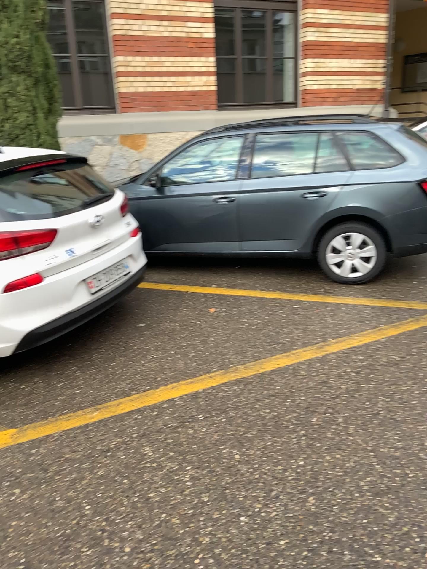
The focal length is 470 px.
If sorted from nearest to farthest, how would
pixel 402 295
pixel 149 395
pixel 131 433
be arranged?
1. pixel 131 433
2. pixel 149 395
3. pixel 402 295

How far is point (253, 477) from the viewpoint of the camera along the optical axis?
2145mm

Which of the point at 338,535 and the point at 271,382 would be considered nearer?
the point at 338,535

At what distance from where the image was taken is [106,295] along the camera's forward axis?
340cm

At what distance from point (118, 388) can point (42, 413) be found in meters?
0.45

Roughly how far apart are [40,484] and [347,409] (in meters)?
1.60

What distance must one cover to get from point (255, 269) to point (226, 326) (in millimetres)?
1301

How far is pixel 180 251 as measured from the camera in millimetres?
4867

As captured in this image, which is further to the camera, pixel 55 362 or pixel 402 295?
pixel 402 295

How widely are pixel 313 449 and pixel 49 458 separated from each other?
1305 mm

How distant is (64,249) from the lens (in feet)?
10.1

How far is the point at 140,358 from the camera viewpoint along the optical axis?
10.8ft

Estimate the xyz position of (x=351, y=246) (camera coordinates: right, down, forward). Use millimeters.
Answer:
(1253, -285, 4266)

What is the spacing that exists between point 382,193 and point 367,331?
1.37 m

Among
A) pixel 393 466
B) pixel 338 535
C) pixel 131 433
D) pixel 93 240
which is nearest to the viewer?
pixel 338 535

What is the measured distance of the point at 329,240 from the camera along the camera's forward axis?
14.2 ft

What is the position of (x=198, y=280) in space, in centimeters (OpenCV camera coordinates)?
(-14, 2, 469)

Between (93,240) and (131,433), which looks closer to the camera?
(131,433)

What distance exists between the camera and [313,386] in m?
2.81

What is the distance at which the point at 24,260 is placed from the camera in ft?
9.38

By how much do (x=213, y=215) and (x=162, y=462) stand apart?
2.74 metres

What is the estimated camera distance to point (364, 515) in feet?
6.25

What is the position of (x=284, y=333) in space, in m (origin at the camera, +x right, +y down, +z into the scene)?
(0.54, 0.41, 3.52)
